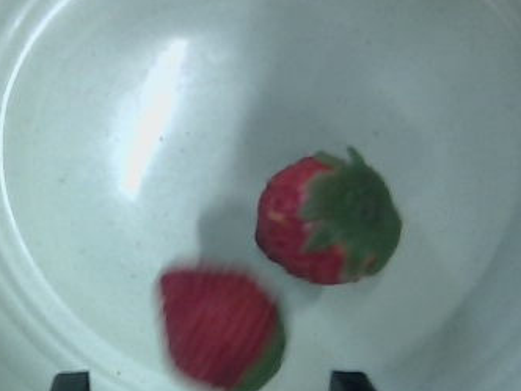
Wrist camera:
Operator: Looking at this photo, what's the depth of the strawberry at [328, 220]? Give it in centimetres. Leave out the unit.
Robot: 17.0
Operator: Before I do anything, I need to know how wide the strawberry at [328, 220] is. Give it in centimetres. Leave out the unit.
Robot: 3.3
